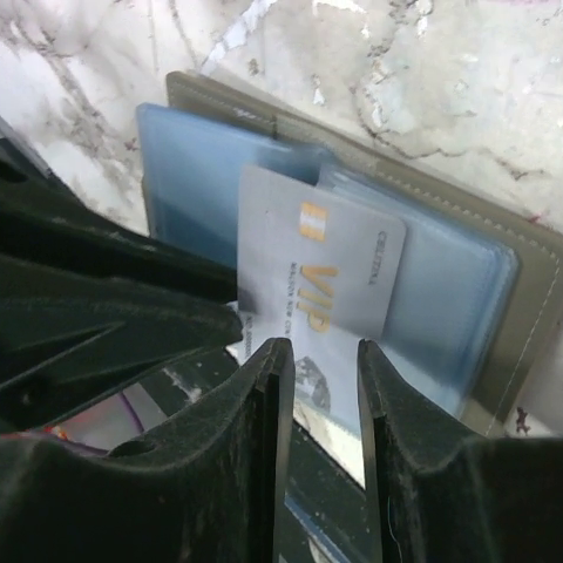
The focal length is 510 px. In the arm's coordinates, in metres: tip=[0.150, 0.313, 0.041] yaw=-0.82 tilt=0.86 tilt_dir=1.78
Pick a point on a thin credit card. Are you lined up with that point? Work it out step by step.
Thin credit card: at (319, 245)
Where the gripper would land if lowered vertically: (357, 330)
Error right in the image ≈ -0.012 m
Error up in the image ≈ 0.026 m
Image right, in the arm's axes = (cos(yaw), sin(yaw)) = (cos(-0.82), sin(-0.82)) = (0.682, -0.731)
Image up, in the arm's axes = (-sin(yaw), cos(yaw)) = (0.731, 0.682)
Move = error right * image right + error up * image up = -0.012 * (0.682, -0.731) + 0.026 * (0.731, 0.682) = (0.011, 0.027) m
Goal = tip + move = (0.150, 0.313) + (0.011, 0.027) = (0.161, 0.340) m
Length of the move = sqrt(0.011^2 + 0.027^2) = 0.029 m
Lined up (within 0.02 m)? 0.029 >= 0.02, so no
